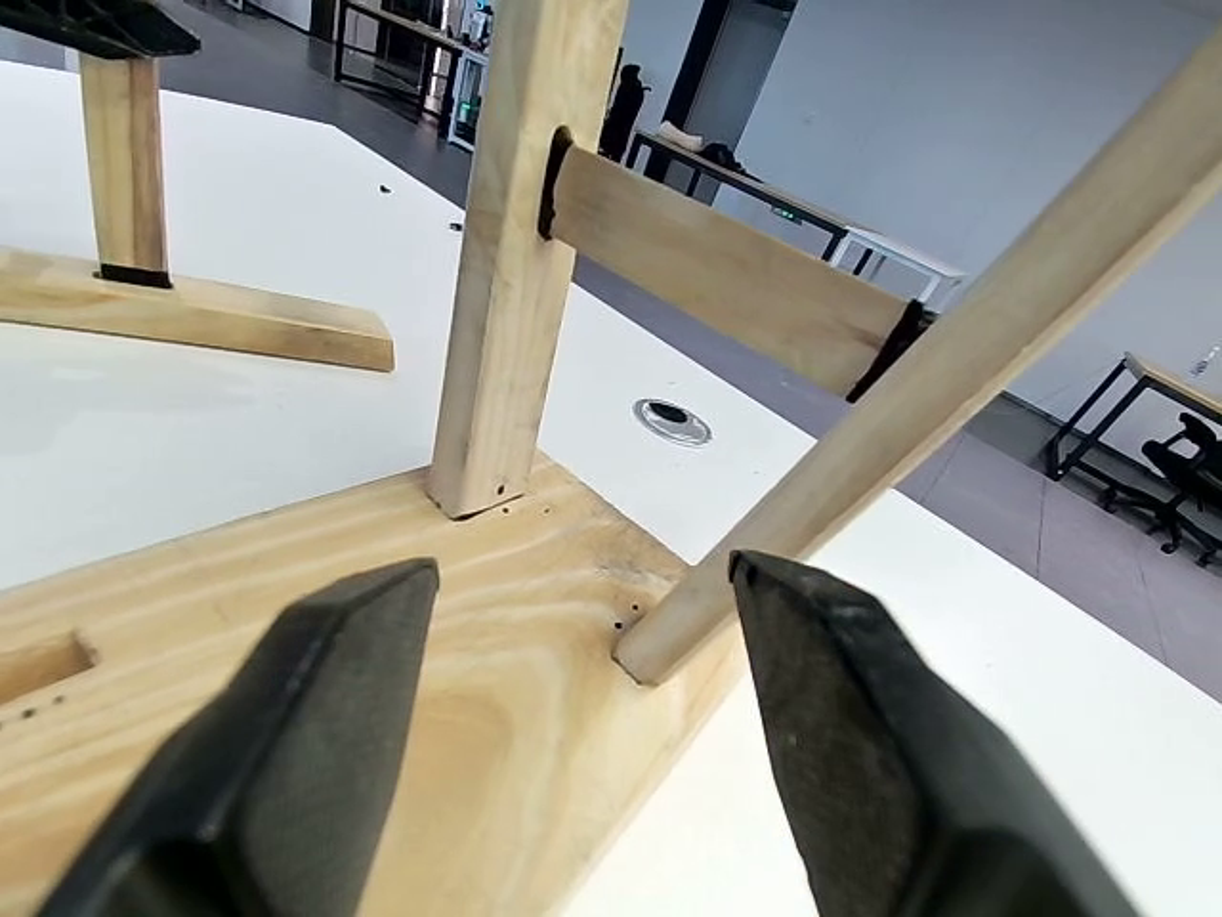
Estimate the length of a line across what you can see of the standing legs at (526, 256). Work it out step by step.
True span ≈ 3.4 cm
Endpoints: (463, 246), (573, 264)
Apparent span = √((573 - 463)² + (264 - 246)²) = 111 px
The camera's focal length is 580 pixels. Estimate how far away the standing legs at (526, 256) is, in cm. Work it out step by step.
Distance = focal length × true span / apparent span = 580 × 3.4 / 111 = 17.8 cm
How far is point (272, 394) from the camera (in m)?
0.258
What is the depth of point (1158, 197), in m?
0.091
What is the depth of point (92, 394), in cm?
22.8
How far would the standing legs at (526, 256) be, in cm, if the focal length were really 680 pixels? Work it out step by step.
Distance = focal length × true span / apparent span = 680 × 3.4 / 111 = 20.8 cm
